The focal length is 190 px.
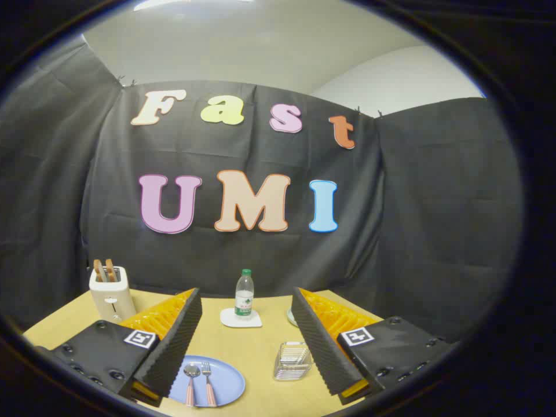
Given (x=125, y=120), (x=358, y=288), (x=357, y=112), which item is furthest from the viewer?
(x=357, y=112)

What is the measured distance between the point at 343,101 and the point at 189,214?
6.530ft

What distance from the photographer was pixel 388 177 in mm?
1049

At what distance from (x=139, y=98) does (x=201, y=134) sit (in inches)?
21.81

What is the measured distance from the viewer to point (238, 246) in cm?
84.3

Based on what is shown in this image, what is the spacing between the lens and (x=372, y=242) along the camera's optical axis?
99.8 cm

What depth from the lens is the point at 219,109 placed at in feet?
2.86

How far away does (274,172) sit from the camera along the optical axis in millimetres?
929

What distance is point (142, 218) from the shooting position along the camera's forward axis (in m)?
0.71

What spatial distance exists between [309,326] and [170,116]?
1.10 metres

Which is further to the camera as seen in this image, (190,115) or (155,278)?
(190,115)

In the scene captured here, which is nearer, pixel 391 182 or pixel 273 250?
pixel 273 250

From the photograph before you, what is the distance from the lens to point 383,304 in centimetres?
81.8

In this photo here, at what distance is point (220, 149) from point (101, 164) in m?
0.66

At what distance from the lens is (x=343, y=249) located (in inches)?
37.82

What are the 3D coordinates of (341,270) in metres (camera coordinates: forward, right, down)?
(0.957, 0.360, 0.384)

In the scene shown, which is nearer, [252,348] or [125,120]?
[252,348]

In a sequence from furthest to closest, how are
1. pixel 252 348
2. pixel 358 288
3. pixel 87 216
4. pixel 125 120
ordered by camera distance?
1. pixel 358 288
2. pixel 125 120
3. pixel 87 216
4. pixel 252 348

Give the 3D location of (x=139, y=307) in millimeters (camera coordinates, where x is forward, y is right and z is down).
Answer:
(464, -491, 418)

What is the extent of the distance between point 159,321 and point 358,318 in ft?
0.39

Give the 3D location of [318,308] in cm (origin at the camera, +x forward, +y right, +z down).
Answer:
(10.8, 3.0, 7.5)

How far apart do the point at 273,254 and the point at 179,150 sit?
74.1 centimetres

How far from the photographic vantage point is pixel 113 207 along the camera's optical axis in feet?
2.15
